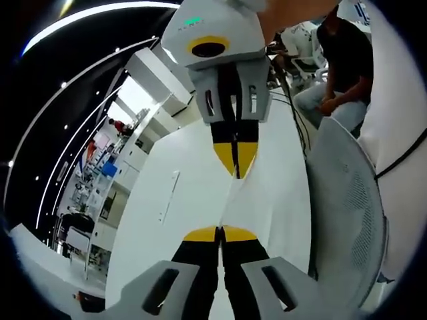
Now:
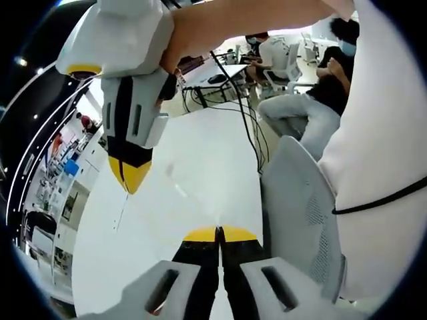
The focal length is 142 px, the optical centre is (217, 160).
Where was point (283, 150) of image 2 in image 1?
[325, 132]
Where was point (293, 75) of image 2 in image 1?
[320, 60]
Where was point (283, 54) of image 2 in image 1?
[306, 40]
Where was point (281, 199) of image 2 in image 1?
[326, 179]
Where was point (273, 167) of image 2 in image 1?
[317, 152]
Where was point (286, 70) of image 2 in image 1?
[312, 56]
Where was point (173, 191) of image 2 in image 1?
[222, 180]
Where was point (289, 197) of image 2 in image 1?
[334, 176]
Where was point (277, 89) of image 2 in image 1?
[307, 76]
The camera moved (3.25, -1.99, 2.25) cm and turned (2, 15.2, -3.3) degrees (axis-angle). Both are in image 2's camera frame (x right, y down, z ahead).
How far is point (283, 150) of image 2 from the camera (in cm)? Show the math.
In image 1: (325, 132)
Lens distortion: too large to triangulate
Estimated depth ~ 28.2 cm
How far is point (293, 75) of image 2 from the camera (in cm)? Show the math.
In image 1: (320, 60)
Lens distortion: too large to triangulate
Estimated depth ~ 132.2 cm
